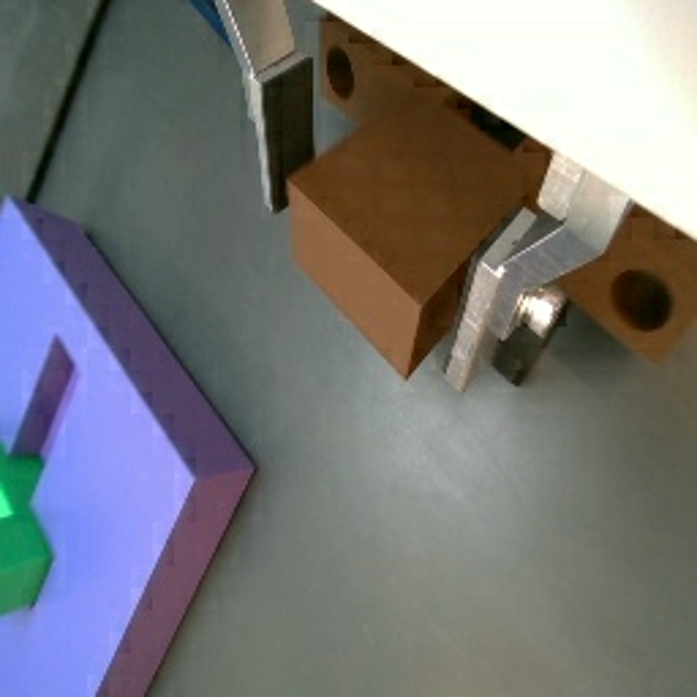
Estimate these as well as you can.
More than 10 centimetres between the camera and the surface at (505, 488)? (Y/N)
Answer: Y.
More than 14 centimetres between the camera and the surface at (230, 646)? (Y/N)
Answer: Y.
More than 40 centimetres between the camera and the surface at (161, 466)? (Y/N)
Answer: N.
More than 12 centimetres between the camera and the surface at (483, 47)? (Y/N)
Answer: N.
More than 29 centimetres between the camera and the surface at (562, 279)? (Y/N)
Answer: N.
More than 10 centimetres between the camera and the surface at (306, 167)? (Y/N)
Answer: Y.
